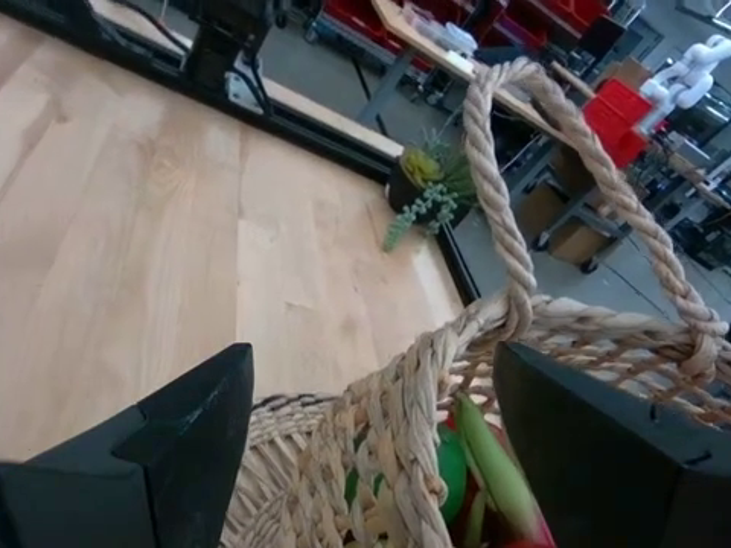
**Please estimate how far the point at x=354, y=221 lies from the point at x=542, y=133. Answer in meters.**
Just about 2.48 metres.

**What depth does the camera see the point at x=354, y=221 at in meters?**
Around 0.61 metres.

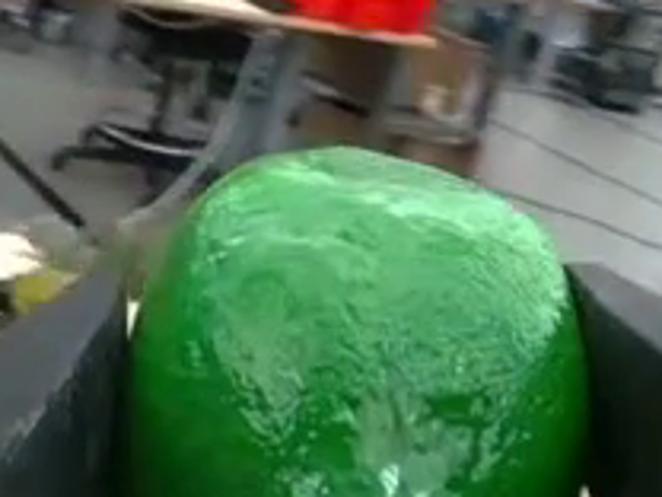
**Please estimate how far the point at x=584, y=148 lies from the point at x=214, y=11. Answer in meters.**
Just about 3.03 metres.

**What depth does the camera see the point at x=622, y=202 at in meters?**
Around 4.58 metres.

